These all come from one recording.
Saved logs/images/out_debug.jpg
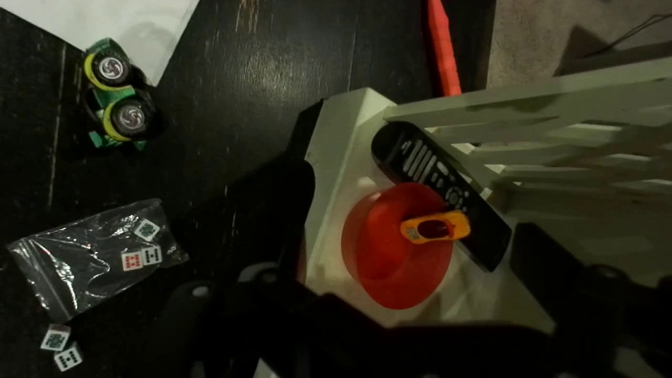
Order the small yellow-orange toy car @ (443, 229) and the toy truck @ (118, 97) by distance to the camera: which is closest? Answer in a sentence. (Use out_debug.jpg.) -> In the comparison between the small yellow-orange toy car @ (443, 229) and the toy truck @ (118, 97), the closer to the camera is the toy truck.
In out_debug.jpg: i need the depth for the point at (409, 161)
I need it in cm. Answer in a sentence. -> The camera sees the point at (409, 161) at a depth of 36.9 cm.
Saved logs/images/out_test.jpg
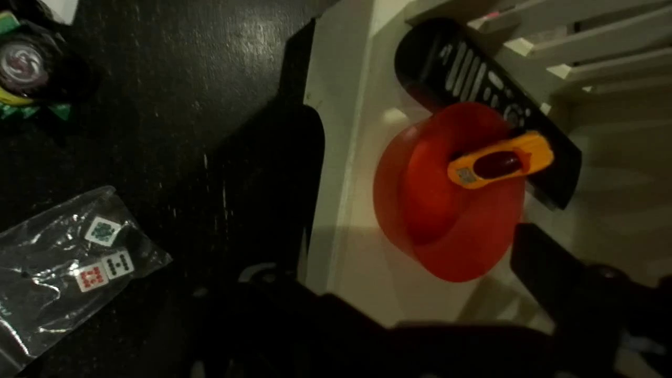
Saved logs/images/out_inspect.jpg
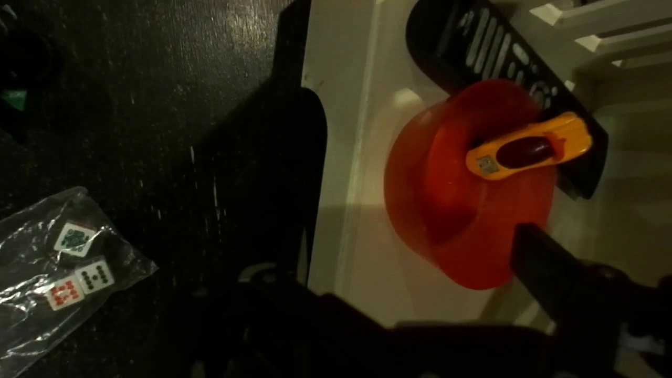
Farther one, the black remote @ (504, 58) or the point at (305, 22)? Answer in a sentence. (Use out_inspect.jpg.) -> Looking at the black remote @ (504, 58) and the point at (305, 22), the one further back is the point at (305, 22).
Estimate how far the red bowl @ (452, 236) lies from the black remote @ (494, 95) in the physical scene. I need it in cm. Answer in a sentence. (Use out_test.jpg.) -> The distance from the black remote @ (494, 95) to the red bowl @ (452, 236) is 11.0 cm.
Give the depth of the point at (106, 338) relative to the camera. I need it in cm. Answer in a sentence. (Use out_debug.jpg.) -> The z-distance from the camera to the point at (106, 338) is 34.9 cm.
